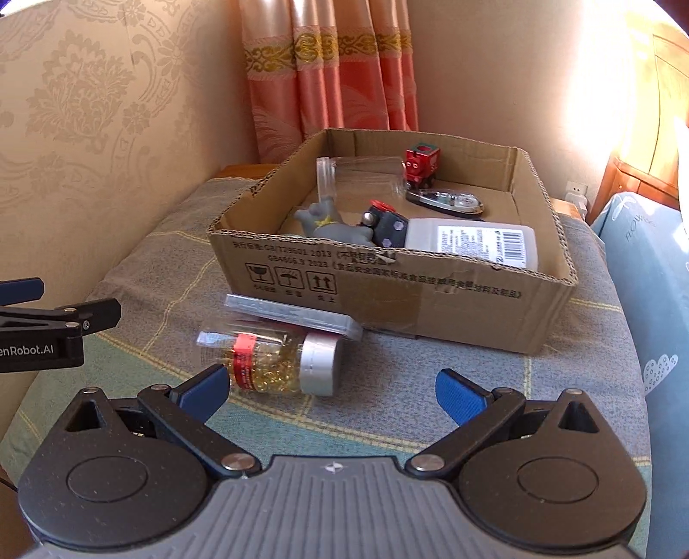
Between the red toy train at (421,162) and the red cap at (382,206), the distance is 0.122 metres.
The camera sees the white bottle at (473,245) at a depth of 0.174 metres.
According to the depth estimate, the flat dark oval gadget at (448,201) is 0.309 metres from the camera.
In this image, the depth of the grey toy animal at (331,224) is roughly 0.243 metres.
